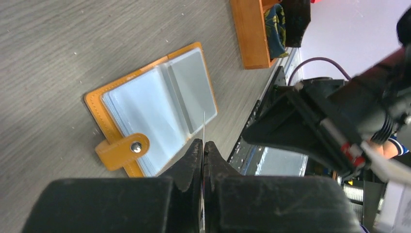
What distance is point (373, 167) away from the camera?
17.3cm

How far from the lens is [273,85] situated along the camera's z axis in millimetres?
498

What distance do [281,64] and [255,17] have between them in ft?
0.900

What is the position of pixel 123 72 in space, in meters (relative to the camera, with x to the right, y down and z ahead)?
(-0.074, -0.041, 0.190)

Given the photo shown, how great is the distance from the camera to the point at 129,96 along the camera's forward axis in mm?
187

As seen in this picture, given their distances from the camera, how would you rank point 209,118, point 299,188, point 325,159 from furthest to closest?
point 209,118 → point 325,159 → point 299,188

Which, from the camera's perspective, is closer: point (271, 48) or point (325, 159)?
point (325, 159)

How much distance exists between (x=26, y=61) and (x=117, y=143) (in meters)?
0.080

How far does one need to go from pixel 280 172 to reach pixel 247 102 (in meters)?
0.312

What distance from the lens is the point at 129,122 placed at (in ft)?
0.621

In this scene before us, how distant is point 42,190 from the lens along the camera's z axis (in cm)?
14.4

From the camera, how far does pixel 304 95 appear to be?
21.7 centimetres

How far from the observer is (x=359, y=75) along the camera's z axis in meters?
0.204

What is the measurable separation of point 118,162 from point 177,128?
0.082m

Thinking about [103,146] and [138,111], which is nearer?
[103,146]

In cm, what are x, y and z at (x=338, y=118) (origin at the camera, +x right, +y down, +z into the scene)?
(12.1, 0.1, 18.9)

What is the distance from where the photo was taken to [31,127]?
138mm
